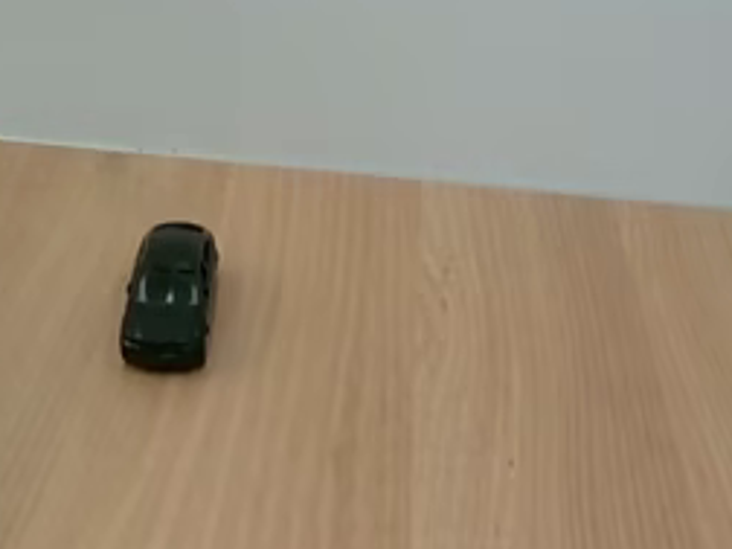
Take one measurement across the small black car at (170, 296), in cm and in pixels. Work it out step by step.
Actual span ≈ 2.8 cm
Opposite edges: (130, 290), (213, 304)
Span in the image = √((213 - 130)² + (304 - 290)²) = 84 px
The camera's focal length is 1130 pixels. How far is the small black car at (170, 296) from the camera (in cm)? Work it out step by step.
Distance from the camera = focal length × actual span / span in the image = 1130 × 2.8 / 84 = 37.7 cm
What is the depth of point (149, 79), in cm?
46.5
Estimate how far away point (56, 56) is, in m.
0.460
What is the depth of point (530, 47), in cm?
45.1
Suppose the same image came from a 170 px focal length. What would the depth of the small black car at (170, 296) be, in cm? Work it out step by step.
Distance from the camera = focal length × actual span / span in the image = 170 × 2.8 / 84 = 5.7 cm
